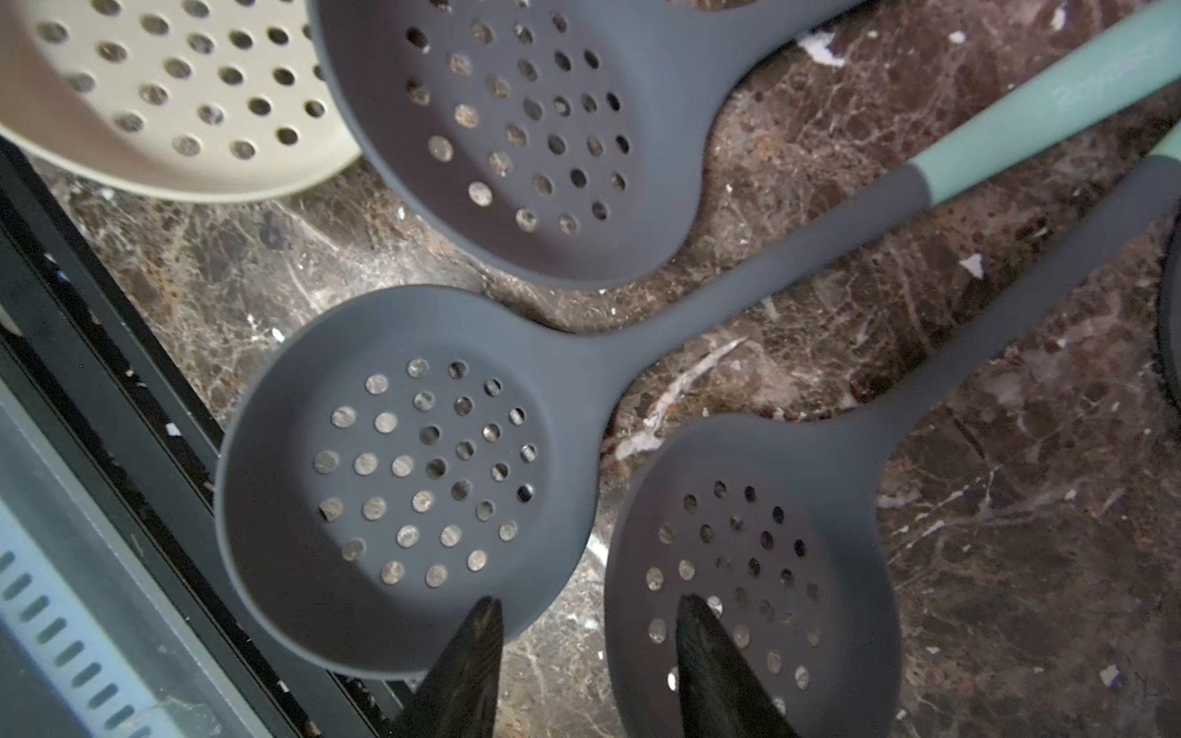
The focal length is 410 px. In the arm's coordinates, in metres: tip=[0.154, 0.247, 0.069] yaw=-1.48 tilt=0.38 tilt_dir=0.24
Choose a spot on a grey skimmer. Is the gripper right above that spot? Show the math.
Grey skimmer: pixel (395, 472)
Going straight down, the gripper lands at: (594, 536)
Gap right in the picture ≈ -0.061 m
Gap up in the picture ≈ 0.021 m
Picture right, in the arm's axes = (cos(yaw), sin(yaw)) = (cos(-1.48), sin(-1.48)) = (0.091, -0.996)
Picture up, in the arm's axes = (-sin(yaw), cos(yaw)) = (0.996, 0.091)
Move = gap right · picture right + gap up · picture up = -0.061 · (0.091, -0.996) + 0.021 · (0.996, 0.091) = (0.015, 0.063) m
New position = tip + move = (0.154, 0.247) + (0.015, 0.063) = (0.169, 0.310) m
Distance to move = √(0.015² + 0.063²) = 0.065 m
Lined up (within 0.02 m)? 0.065 ≥ 0.02, so no
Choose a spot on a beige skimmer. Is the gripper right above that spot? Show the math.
Beige skimmer: pixel (160, 83)
Going straight down, the gripper lands at: (594, 536)
Gap right in the picture ≈ -0.122 m
Gap up in the picture ≈ 0.125 m
Picture right, in the arm's axes = (cos(yaw), sin(yaw)) = (cos(-1.48), sin(-1.48)) = (0.091, -0.996)
Picture up, in the arm's axes = (-sin(yaw), cos(yaw)) = (0.996, 0.091)
Move = gap right · picture right + gap up · picture up = -0.122 · (0.091, -0.996) + 0.125 · (0.996, 0.091) = (0.113, 0.133) m
New position = tip + move = (0.154, 0.247) + (0.113, 0.133) = (0.267, 0.380) m
Distance to move = √(0.113² + 0.133²) = 0.175 m
Lined up (within 0.02 m)? 0.175 ≥ 0.02, so no
